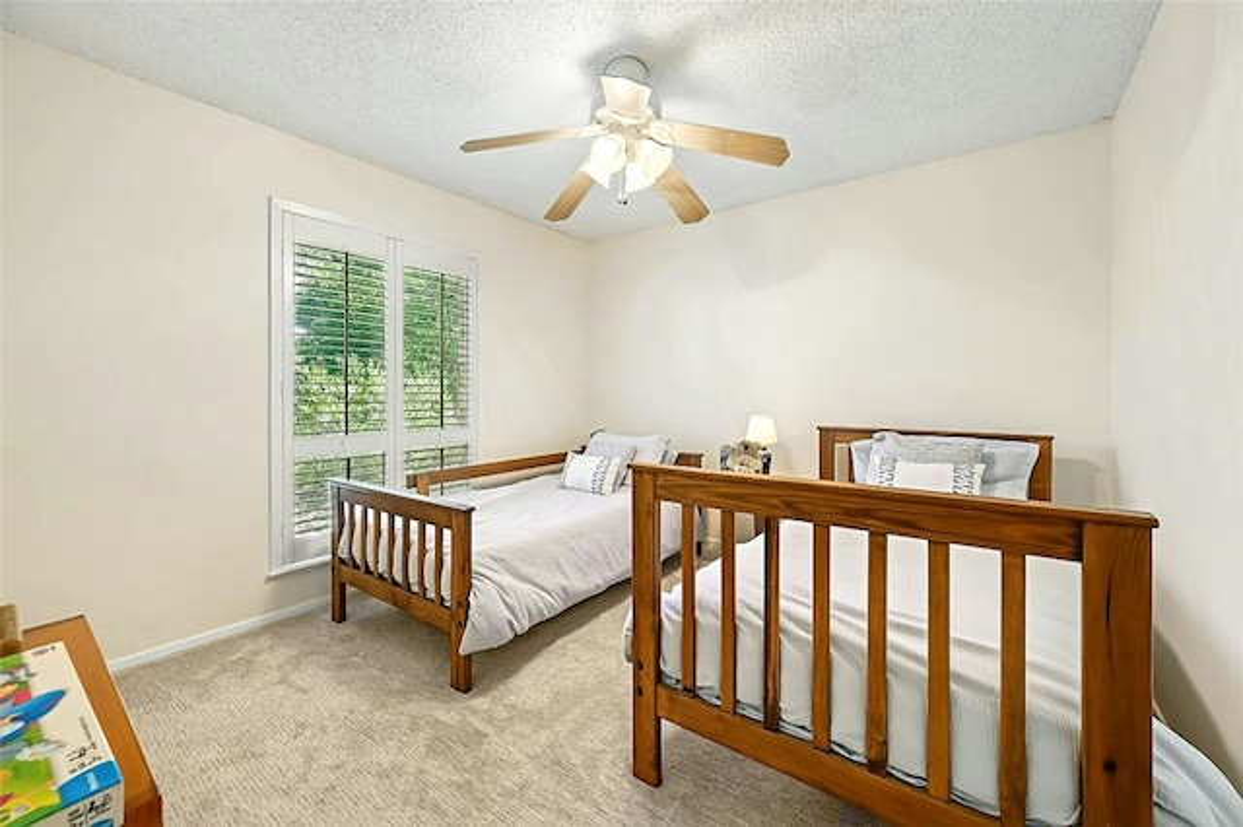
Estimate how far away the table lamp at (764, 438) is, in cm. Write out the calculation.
Endpoints: (774, 419), (764, 472)
Real size ≈ 35.4 cm
Size in the image = √((774 − 764)² + (472 − 419)²) = 54 px
Focal length ≈ 520 px
Depth = focal length × real size ÷ size in the image = 520 × 35.4 ÷ 54 = 340.9 cm
